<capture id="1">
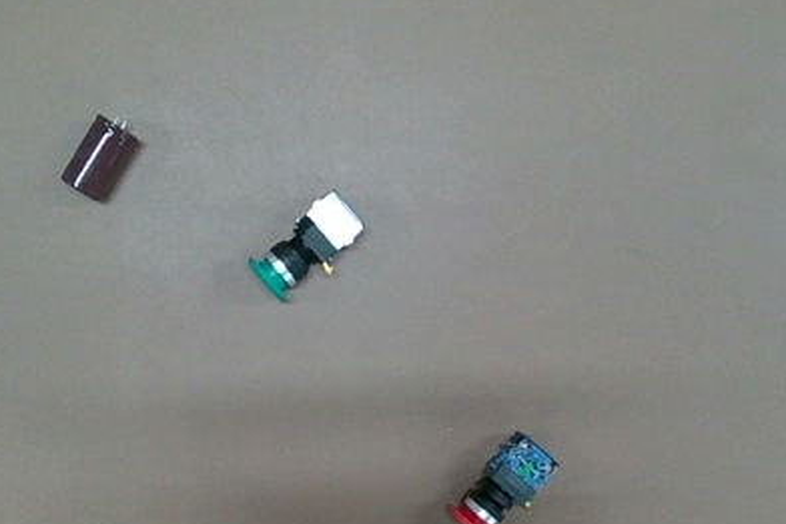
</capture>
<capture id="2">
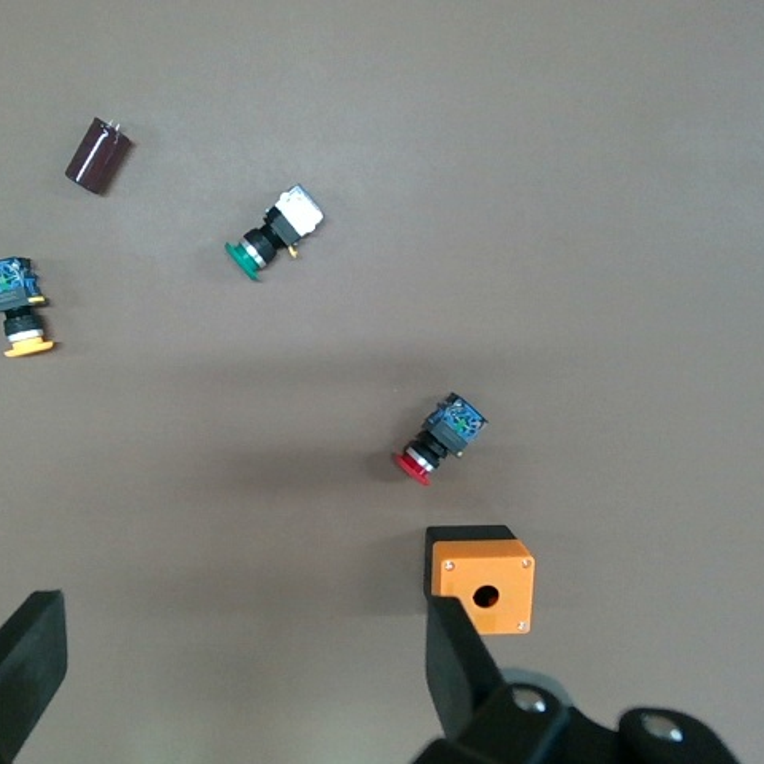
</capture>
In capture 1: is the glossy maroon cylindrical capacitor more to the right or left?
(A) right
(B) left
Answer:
B
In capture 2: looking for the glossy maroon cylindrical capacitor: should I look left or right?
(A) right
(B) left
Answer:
B
